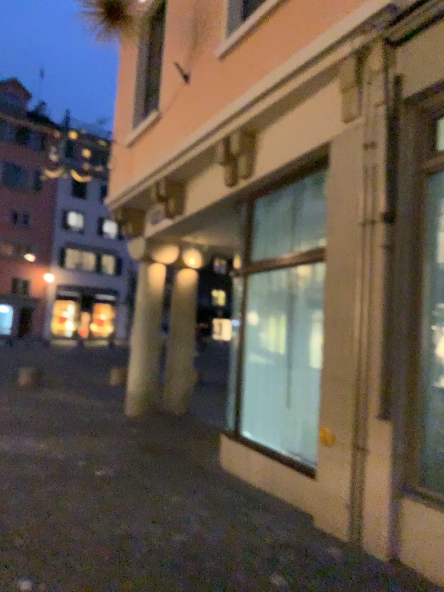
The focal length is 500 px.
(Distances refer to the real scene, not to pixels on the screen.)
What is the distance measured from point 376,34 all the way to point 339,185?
3.28 feet

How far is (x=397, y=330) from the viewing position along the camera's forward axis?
10.3 ft

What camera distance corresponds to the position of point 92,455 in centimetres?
499

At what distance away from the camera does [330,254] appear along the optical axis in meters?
3.64

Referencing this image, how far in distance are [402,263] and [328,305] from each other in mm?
645

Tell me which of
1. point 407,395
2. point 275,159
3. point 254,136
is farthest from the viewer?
point 254,136

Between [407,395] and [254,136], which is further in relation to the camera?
[254,136]

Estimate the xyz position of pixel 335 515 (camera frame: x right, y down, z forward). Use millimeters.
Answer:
(768, 1521, 3367)

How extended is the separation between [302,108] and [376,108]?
0.99 metres

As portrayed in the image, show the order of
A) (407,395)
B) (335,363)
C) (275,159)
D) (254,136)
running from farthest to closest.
(254,136) > (275,159) > (335,363) > (407,395)

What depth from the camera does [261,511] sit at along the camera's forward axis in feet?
12.5

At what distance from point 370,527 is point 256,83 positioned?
3650 mm

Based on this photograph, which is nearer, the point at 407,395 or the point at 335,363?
the point at 407,395

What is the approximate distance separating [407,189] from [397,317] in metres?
0.81

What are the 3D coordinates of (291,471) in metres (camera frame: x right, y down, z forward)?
(0.56, 1.46, 4.01)

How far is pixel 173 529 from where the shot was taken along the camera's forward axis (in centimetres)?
333

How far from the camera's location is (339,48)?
12.0 ft

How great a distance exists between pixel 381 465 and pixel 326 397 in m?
0.61

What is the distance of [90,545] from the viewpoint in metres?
3.02

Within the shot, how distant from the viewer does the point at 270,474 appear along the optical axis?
4.28 m

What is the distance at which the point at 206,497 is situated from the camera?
4.05 m

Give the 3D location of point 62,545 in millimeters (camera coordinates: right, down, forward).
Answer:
(-956, 1544, 3016)
